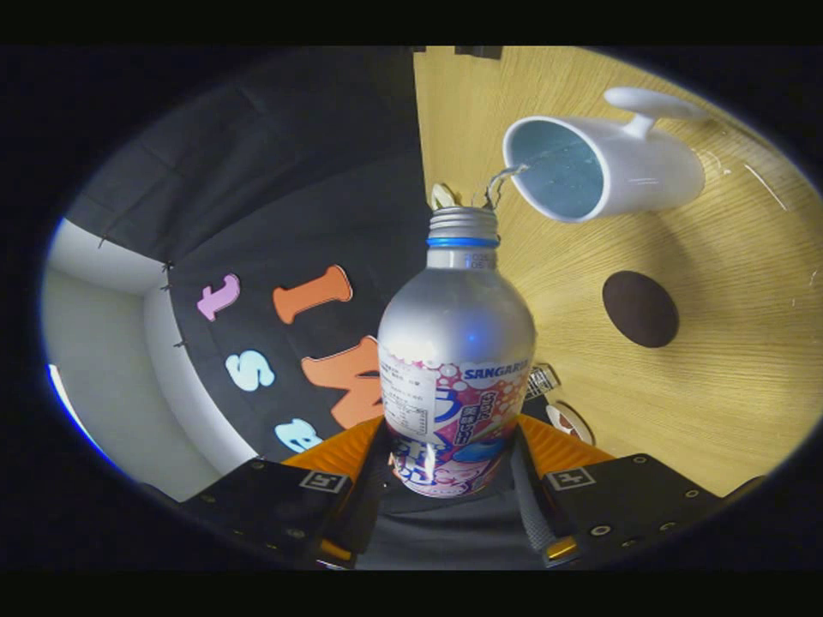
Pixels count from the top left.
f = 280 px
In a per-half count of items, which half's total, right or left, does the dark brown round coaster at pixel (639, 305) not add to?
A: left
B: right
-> A
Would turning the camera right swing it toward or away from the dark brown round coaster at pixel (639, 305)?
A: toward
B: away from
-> A
